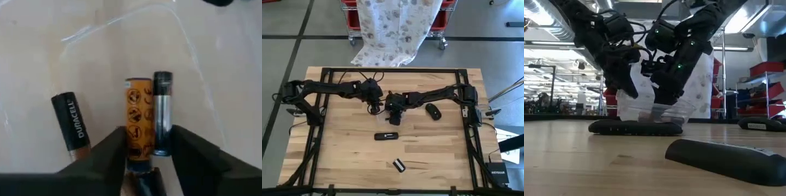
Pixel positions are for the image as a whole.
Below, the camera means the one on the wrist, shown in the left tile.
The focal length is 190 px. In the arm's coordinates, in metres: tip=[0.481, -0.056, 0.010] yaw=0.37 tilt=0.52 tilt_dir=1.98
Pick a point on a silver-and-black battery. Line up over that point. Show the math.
Silver-and-black battery: at (162, 112)
Where the gripper would land: (150, 135)
Error right in the image ≈ 0.006 m
Error up in the image ≈ 0.012 m
Image right, in the arm's axes = (cos(yaw), sin(yaw)) = (cos(0.37), sin(0.37)) = (0.932, 0.362)
Image up, in the arm's axes = (-sin(yaw), cos(yaw)) = (-0.362, 0.932)
Move = error right × image right + error up × image up = 0.006 × (0.932, 0.362) + 0.012 × (-0.362, 0.932) = (0.001, 0.013) m
Goal = tip + move = (0.481, -0.056) + (0.001, 0.013) = (0.482, -0.043) m
Length of the move = √(0.001² + 0.013²) = 0.013 m
Lined up before the move (within 0.02 m)? 0.013 < 0.02, so yes
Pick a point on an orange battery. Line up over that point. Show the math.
Orange battery: at (137, 124)
Where the gripper would land: (150, 135)
Error right in the image ≈ -0.007 m
Error up in the image ≈ 0.006 m
Image right, in the arm's axes = (cos(yaw), sin(yaw)) = (cos(0.37), sin(0.37)) = (0.932, 0.362)
Image up, in the arm's axes = (-sin(yaw), cos(yaw)) = (-0.362, 0.932)
Move = error right × image right + error up × image up = -0.007 × (0.932, 0.362) + 0.006 × (-0.362, 0.932) = (-0.009, 0.003) m
Goal = tip + move = (0.481, -0.056) + (-0.009, 0.003) = (0.472, -0.053) m
Length of the move = √((-0.009)² + 0.003²) = 0.009 m
Lined up before the move (within 0.02 m)? 0.009 < 0.02, so yes
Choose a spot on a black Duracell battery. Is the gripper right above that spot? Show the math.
Black Duracell battery: at (72, 125)
Where the gripper would land: (150, 135)
Error right in the image ≈ -0.045 m
Error up in the image ≈ 0.007 m
Image right, in the arm's axes = (cos(yaw), sin(yaw)) = (cos(0.37), sin(0.37)) = (0.932, 0.362)
Image up, in the arm's axes = (-sin(yaw), cos(yaw)) = (-0.362, 0.932)
Move = error right × image right + error up × image up = -0.045 × (0.932, 0.362) + 0.007 × (-0.362, 0.932) = (-0.044, -0.010) m
Goal = tip + move = (0.481, -0.056) + (-0.044, -0.010) = (0.437, -0.066) m
Length of the move = √((-0.044)² + (-0.010)²) = 0.045 m
Lined up (within 0.02 m)? 0.045 ≥ 0.02, so no
